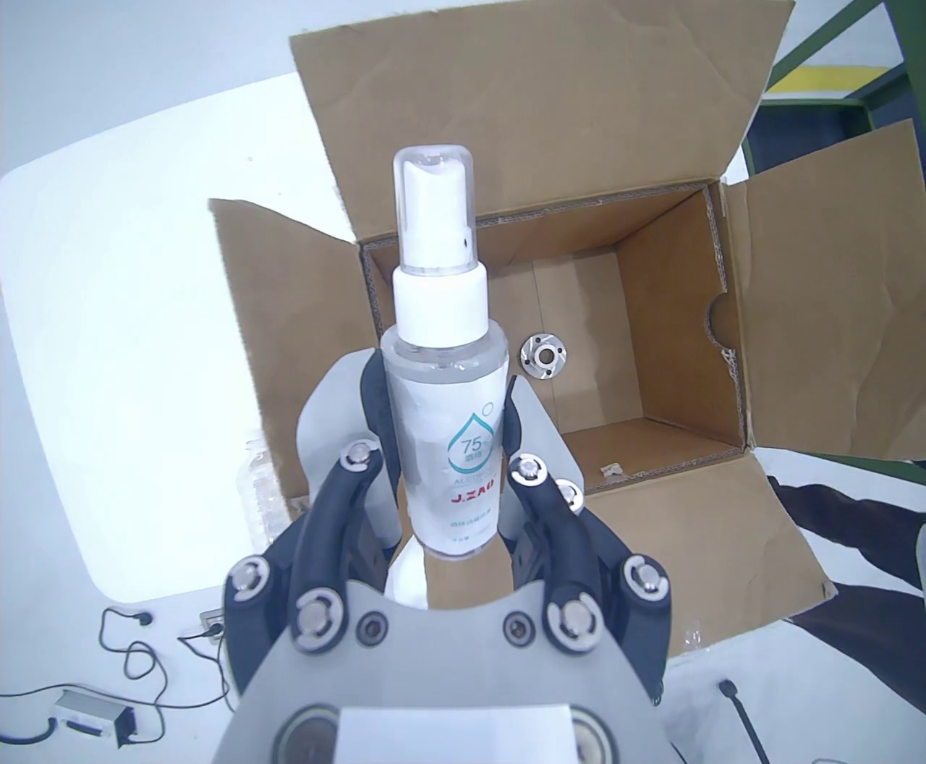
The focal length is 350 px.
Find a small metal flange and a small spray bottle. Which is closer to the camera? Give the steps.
Small metal flange: pixel (541, 351), depth ≈ 41.2 cm
Small spray bottle: pixel (445, 357), depth ≈ 10.2 cm
Depths: 10.2 < 41.2
Answer: small spray bottle
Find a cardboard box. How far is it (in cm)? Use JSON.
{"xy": [718, 322], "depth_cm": 30.1}
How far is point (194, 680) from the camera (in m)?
1.036
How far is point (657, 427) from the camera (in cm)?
39.8
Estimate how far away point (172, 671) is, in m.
1.032
